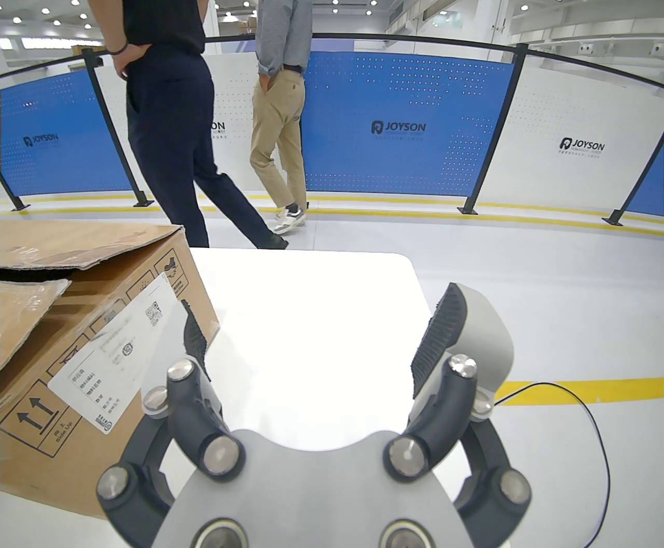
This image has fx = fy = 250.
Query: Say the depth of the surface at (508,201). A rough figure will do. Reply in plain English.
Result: Maybe 7 ft.
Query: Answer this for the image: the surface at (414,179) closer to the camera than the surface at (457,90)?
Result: No.
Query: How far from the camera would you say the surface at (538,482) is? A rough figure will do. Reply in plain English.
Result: About 2 ft from the camera.
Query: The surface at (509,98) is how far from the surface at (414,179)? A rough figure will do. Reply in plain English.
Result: It's about 3 ft.
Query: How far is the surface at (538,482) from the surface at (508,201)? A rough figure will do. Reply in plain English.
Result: It's about 7 ft.
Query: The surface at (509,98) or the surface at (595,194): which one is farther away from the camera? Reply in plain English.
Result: The surface at (595,194) is further.
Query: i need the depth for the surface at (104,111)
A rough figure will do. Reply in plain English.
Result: Close to 6 ft.
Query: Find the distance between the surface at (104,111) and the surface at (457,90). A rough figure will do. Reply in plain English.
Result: ~8 ft
